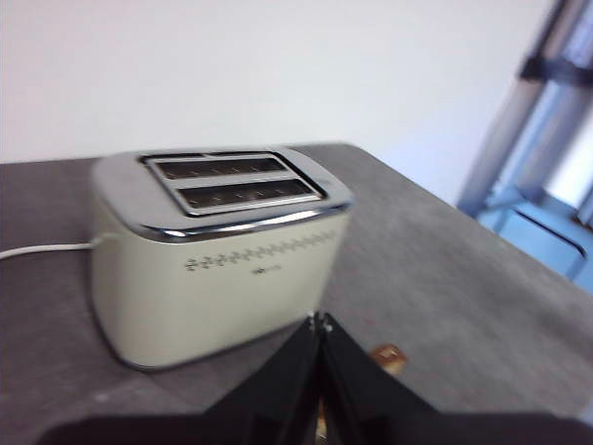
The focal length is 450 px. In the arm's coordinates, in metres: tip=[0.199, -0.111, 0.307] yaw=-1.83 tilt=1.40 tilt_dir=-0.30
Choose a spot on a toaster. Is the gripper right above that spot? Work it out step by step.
Toaster: at (213, 277)
Where the gripper would land: below the picture
Gap right in the picture ≈ -0.060 m
Gap up in the picture ≈ 0.235 m
Picture right, in the arm's axes = (cos(yaw), sin(yaw)) = (cos(-1.83), sin(-1.83)) = (-0.256, -0.967)
Picture up, in the arm's axes = (-sin(yaw), cos(yaw)) = (0.967, -0.256)
Move = gap right × picture right + gap up × picture up = -0.060 × (-0.256, -0.967) + 0.235 × (0.967, -0.256) = (0.243, -0.002) m
New position = tip + move = (0.199, -0.111) + (0.243, -0.002) = (0.442, -0.113) m
Length of the move = √(0.243² + (-0.002)²) = 0.243 m
Lined up (within 0.02 m)? 0.243 ≥ 0.02, so no
